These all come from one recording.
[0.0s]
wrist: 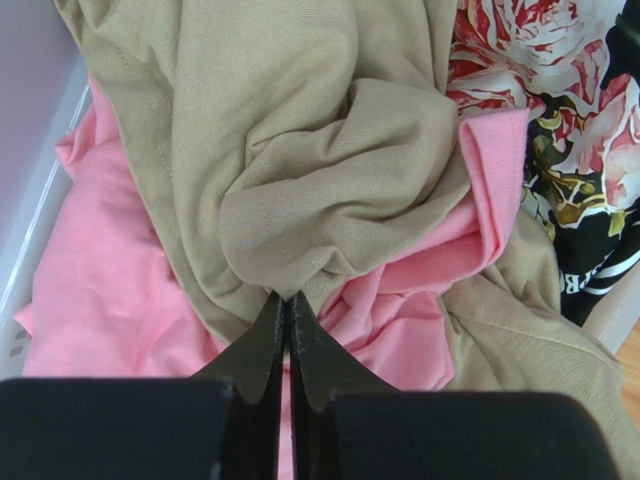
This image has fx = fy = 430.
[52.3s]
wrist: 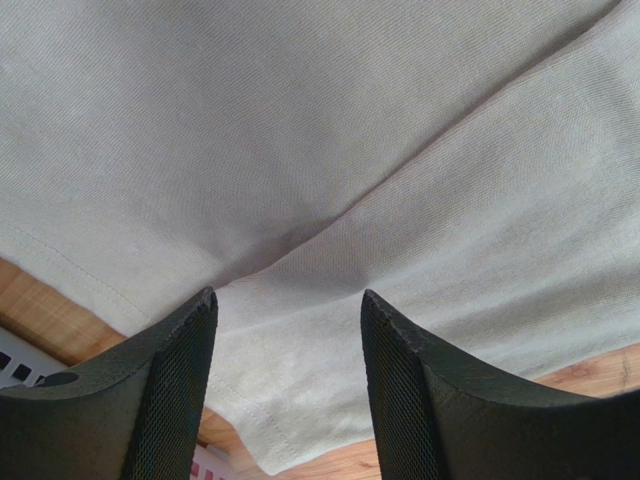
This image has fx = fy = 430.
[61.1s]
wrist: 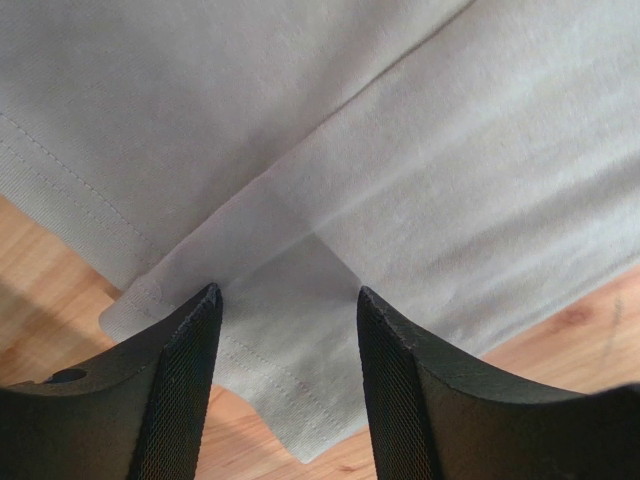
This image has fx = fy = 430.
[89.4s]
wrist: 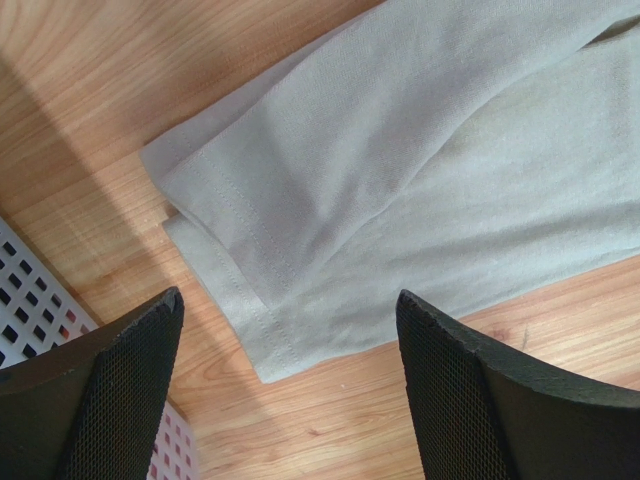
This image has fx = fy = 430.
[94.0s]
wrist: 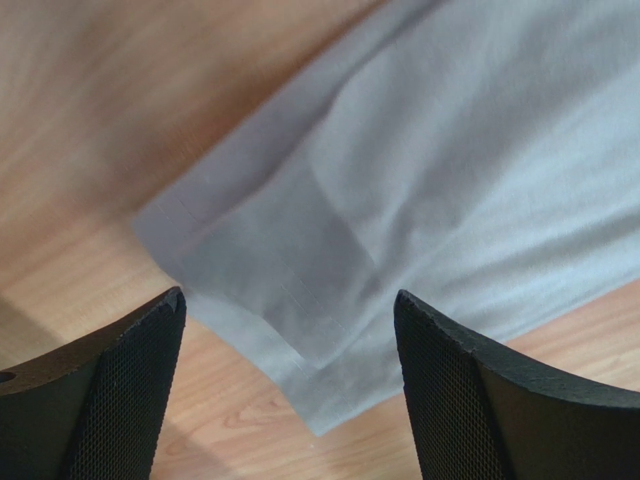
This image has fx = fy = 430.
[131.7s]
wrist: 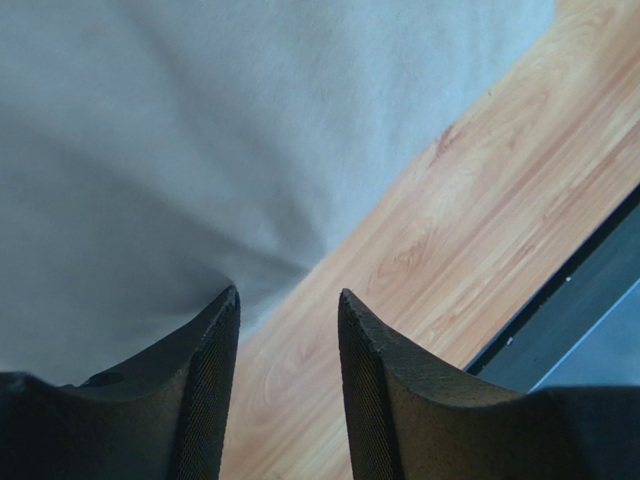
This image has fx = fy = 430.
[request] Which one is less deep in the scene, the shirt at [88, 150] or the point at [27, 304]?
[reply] the shirt at [88, 150]
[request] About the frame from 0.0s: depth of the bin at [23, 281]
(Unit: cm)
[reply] roughly 19.3 centimetres
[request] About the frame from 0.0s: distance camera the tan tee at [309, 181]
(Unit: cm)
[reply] roughly 14.8 centimetres
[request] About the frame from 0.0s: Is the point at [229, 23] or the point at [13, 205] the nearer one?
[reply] the point at [229, 23]
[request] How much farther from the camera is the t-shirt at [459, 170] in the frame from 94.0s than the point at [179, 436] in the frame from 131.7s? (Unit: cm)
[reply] 8.8 centimetres
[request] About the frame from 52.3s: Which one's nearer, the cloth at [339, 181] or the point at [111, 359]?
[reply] the point at [111, 359]
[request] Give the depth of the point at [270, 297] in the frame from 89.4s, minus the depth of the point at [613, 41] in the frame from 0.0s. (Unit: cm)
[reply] 7.4 centimetres
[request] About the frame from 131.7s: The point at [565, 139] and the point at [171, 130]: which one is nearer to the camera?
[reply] the point at [171, 130]
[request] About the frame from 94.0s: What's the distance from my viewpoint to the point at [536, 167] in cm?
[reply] roughly 16.8 centimetres
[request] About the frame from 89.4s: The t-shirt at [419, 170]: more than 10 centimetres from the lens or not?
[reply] yes
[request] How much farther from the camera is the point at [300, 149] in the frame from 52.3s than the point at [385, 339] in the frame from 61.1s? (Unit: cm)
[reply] 2.8 centimetres
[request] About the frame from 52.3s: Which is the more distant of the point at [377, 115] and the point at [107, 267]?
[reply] the point at [107, 267]
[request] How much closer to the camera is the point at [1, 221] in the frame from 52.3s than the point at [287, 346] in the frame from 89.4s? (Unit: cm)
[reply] 7.1 centimetres
